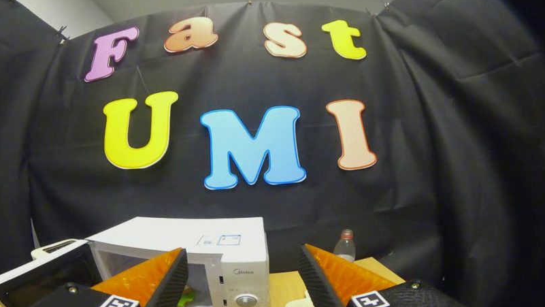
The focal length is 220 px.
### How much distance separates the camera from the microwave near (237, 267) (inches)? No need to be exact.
From the viewpoint of this photo, the microwave near (237, 267) is 13 inches away.

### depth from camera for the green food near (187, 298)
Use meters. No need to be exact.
The green food near (187, 298) sits 0.38 meters from the camera.

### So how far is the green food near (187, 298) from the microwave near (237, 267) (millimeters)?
The segment joining the green food near (187, 298) and the microwave near (237, 267) has a length of 224 millimeters.

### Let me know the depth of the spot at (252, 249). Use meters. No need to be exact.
The distance between the lens and the spot at (252, 249) is 0.37 meters.

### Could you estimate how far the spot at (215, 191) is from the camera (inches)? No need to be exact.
The distance from the camera to the spot at (215, 191) is 27 inches.

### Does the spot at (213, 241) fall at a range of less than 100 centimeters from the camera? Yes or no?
yes

